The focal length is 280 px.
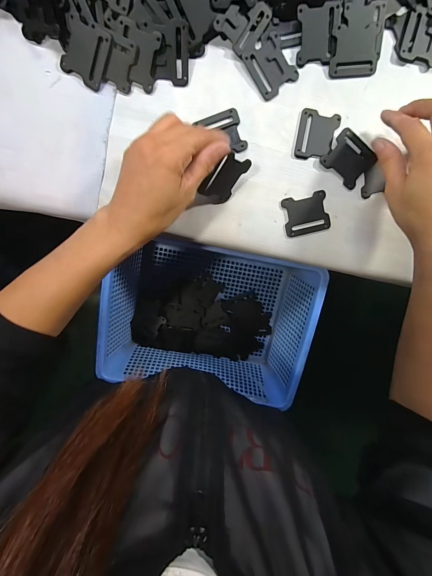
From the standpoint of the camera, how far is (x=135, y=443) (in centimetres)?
20.4

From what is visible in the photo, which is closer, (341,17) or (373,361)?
(341,17)

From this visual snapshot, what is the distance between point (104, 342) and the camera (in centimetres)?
41.1

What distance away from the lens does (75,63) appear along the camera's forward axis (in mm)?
283

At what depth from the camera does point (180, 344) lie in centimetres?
49.4

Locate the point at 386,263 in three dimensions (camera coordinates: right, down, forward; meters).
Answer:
(0.196, -0.028, 0.324)

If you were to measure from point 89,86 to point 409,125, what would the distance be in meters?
0.314

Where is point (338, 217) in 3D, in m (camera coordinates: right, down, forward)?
(0.140, -0.080, 0.321)

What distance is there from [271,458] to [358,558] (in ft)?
0.255

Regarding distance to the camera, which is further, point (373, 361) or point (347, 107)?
point (373, 361)

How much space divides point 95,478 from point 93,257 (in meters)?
0.166

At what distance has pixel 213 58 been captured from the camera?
294mm

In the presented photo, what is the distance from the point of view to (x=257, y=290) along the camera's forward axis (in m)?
0.491

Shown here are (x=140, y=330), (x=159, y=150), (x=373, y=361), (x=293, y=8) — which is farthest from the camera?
(x=140, y=330)

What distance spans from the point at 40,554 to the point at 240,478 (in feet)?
0.407

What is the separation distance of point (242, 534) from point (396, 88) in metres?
0.433

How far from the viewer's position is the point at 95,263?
24.9 centimetres

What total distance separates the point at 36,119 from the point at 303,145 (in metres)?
0.285

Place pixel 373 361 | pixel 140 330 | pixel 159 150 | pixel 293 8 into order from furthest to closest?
pixel 140 330
pixel 373 361
pixel 293 8
pixel 159 150

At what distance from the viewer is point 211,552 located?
15.8cm

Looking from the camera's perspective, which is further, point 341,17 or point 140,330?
point 140,330

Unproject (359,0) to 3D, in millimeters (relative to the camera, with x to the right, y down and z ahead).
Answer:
(142, -283, 278)

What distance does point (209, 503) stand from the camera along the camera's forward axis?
0.597ft
